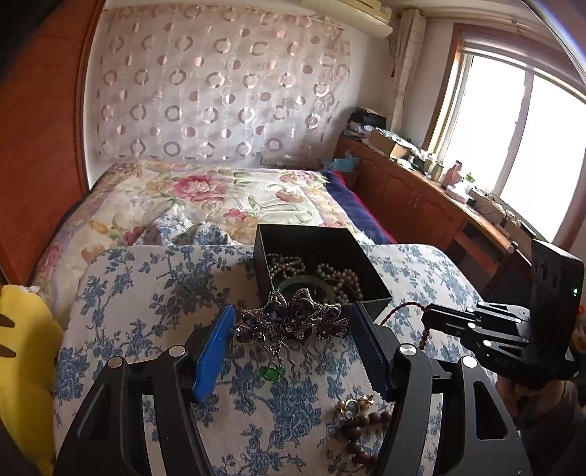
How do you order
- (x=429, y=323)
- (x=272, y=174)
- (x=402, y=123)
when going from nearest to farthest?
1. (x=429, y=323)
2. (x=272, y=174)
3. (x=402, y=123)

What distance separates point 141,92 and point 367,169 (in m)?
2.05

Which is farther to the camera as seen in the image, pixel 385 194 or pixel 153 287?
pixel 385 194

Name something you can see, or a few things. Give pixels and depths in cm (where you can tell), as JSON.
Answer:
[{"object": "green stone", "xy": [272, 372]}, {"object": "yellow plush", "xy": [22, 366]}, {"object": "dark purple rhinestone hair clip", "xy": [293, 319], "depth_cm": 11.7}, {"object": "red-corded brown bead string", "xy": [424, 337]}, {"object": "flowered bed", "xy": [205, 190], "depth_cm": 99.6}, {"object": "black open box", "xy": [322, 242], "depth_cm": 30.5}]

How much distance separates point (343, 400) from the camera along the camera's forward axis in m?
0.17

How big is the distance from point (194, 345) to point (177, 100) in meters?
2.00

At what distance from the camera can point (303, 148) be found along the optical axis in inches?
79.39

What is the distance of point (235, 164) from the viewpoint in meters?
1.94

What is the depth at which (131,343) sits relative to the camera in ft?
0.54

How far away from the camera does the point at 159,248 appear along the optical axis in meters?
0.27

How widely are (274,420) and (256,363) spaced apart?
0.193ft

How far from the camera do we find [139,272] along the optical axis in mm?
235

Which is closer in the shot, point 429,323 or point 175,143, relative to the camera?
point 429,323

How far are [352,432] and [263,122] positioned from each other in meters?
2.09

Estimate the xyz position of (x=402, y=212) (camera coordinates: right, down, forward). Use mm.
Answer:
(798, -268, 1483)

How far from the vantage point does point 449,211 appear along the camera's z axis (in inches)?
44.31

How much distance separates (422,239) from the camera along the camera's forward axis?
4.407ft

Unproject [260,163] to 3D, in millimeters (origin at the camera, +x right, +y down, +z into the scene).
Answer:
(-301, -812, 2024)
